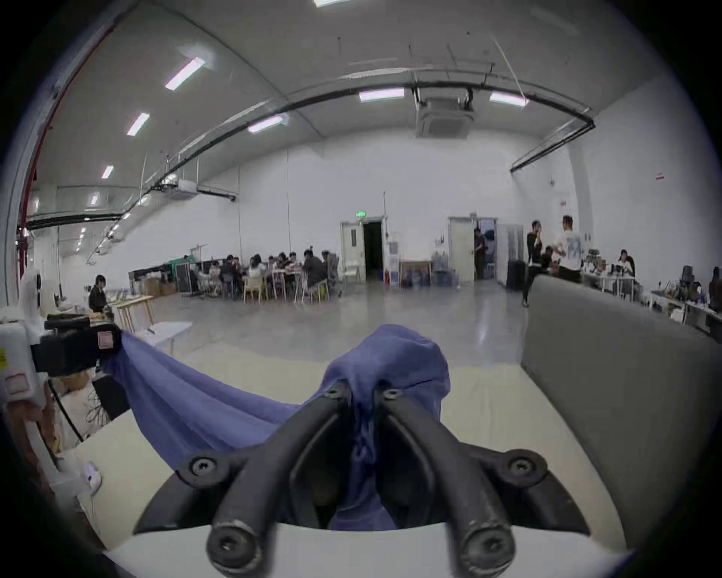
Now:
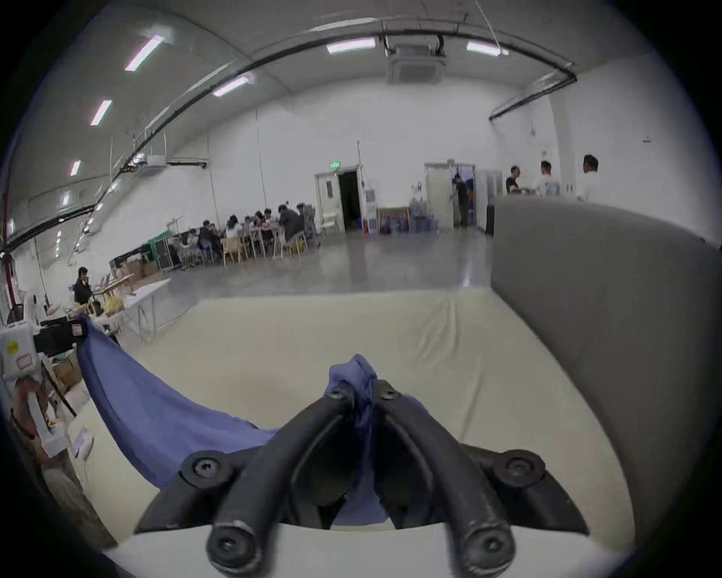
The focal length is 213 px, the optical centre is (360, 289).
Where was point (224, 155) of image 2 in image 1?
[253, 192]
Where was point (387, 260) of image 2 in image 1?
[409, 316]
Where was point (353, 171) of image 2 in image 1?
[378, 221]
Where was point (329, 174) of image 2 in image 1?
[354, 223]
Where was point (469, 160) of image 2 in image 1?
[491, 214]
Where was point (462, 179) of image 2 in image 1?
[482, 231]
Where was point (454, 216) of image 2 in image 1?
[474, 270]
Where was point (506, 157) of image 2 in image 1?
[527, 210]
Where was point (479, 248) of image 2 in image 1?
[499, 304]
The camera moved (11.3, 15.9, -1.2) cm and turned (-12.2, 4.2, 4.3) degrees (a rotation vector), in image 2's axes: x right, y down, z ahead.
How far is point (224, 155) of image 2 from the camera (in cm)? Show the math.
Match in image 1: (253, 192)
Lens distortion: too large to triangulate
Depth ~ 600.4 cm
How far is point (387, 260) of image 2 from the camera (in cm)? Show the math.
Match in image 1: (409, 316)
Lens distortion: small
With the camera's turn undone = (409, 316) rotated by (12.2, -4.2, -4.3) degrees = (393, 267)
Disparity in y = 267 - 260 = 7 px, too small to triangulate
Depth ~ 382.5 cm
